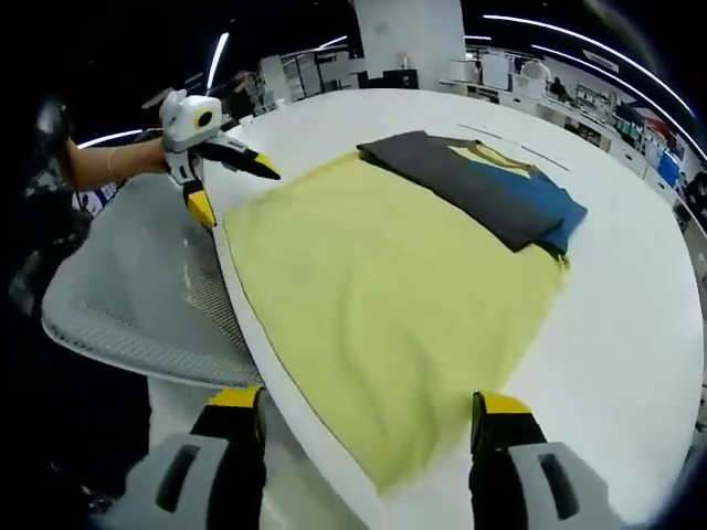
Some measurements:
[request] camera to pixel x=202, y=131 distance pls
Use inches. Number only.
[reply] 7.7
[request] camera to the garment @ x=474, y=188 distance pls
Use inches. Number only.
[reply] 9.5
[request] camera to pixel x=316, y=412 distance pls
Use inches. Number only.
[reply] 5.1
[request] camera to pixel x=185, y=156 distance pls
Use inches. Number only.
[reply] 7.5
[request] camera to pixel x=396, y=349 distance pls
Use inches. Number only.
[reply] 5.7
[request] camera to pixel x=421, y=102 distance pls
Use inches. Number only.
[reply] 26.3
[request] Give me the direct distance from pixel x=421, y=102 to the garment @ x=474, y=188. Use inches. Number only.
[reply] 28.5
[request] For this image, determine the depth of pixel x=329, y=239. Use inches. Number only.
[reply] 8.7
